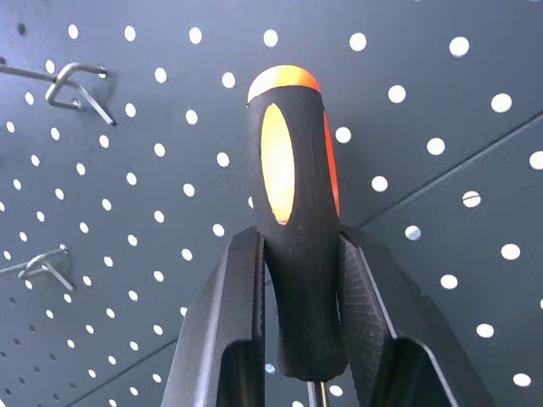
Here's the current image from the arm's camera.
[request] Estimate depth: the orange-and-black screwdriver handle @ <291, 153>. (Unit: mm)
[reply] ~84 mm.
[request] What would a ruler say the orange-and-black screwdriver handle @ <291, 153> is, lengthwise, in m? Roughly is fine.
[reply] ~0.08 m.
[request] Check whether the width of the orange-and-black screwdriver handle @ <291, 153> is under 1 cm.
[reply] No.
